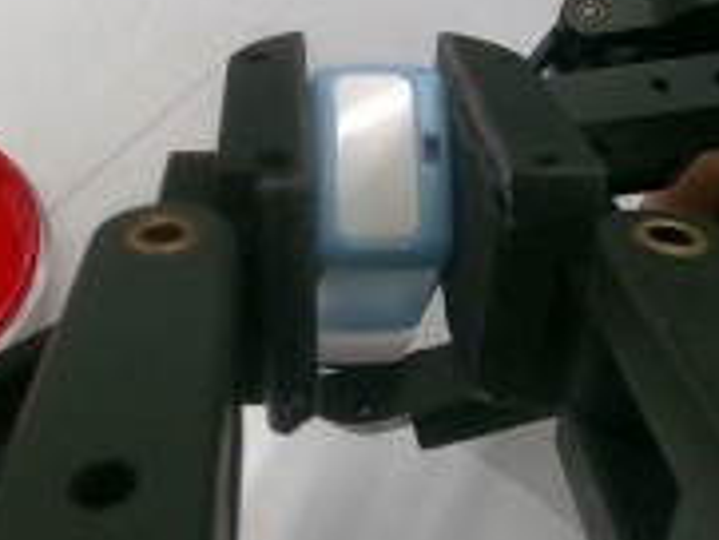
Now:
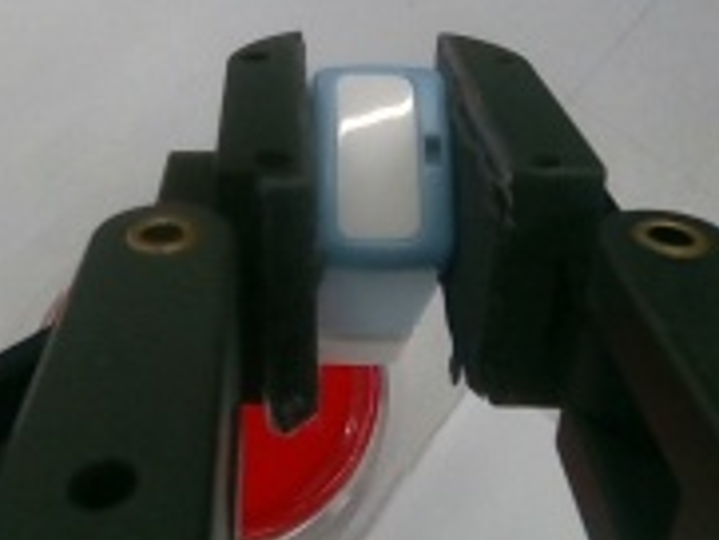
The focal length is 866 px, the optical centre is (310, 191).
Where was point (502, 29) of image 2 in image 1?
out of view
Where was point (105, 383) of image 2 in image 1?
on the gripper
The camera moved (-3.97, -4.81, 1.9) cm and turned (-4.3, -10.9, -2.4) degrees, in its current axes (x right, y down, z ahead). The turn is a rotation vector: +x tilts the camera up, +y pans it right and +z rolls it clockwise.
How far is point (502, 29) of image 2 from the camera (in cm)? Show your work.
Match in image 1: out of view, so can't triangulate
Depth ≈ 28.5 cm
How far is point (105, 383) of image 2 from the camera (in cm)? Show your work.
Match in image 1: it moves with the camera, so can't triangulate
Depth ≈ 6.1 cm
